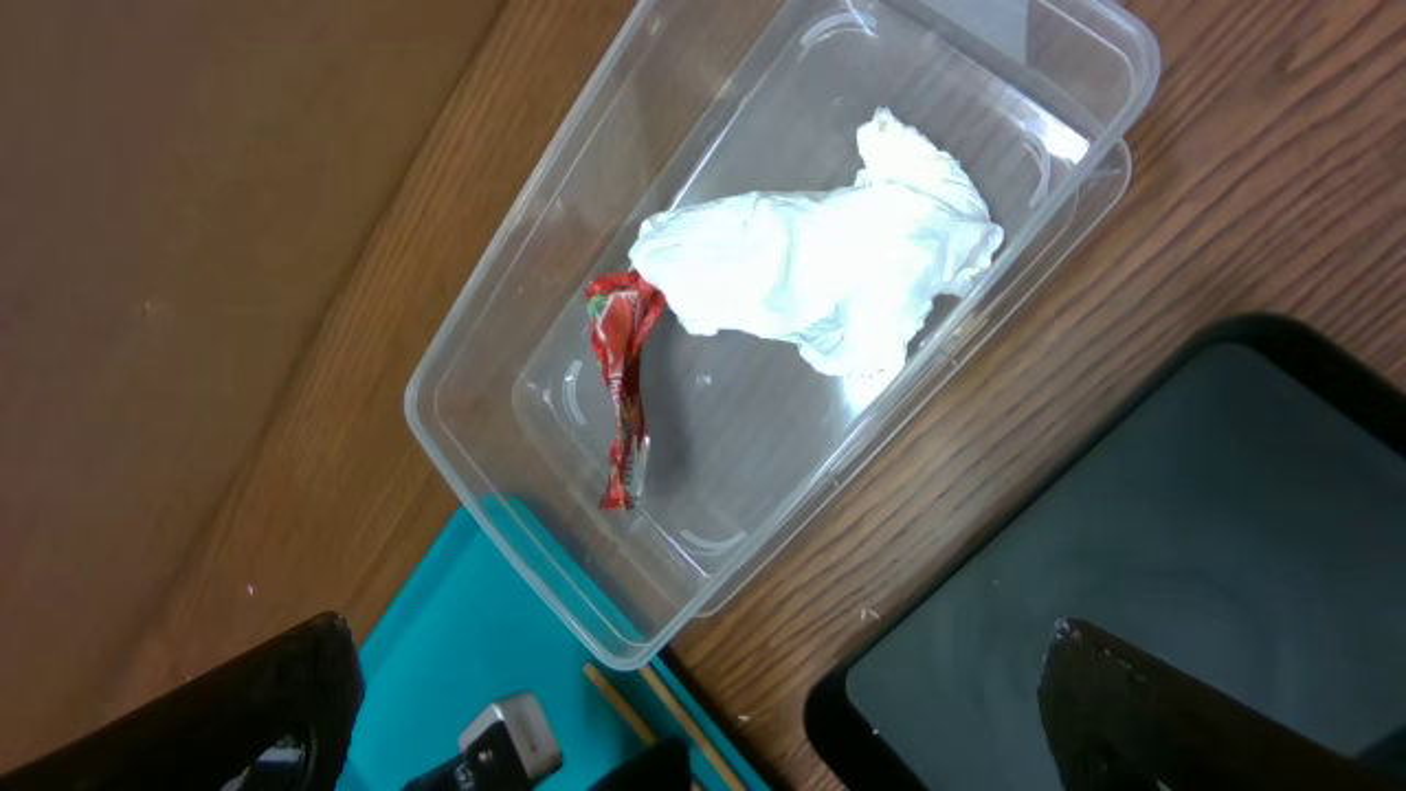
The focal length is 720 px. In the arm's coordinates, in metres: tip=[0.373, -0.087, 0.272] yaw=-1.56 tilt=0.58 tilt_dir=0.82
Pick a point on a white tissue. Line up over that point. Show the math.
White tissue: at (813, 271)
Going straight down, the gripper lands at: (946, 441)
Offset right in the image ≈ -0.057 m
Offset up in the image ≈ 0.082 m
Image right, in the arm's axes = (cos(yaw), sin(yaw)) = (cos(-1.56), sin(-1.56)) = (0.011, -1.000)
Image up, in the arm's axes = (-sin(yaw), cos(yaw)) = (1.000, 0.011)
Move = offset right × image right + offset up × image up = -0.057 × (0.011, -1.000) + 0.082 × (1.000, 0.011) = (0.081, 0.058) m
Target = tip + move = (0.373, -0.087) + (0.081, 0.058) = (0.454, -0.029) m
Length of the move = √(0.081² + 0.058²) = 0.100 m
Lined up before moving (within 0.02 m)? 0.100 ≥ 0.02, so no
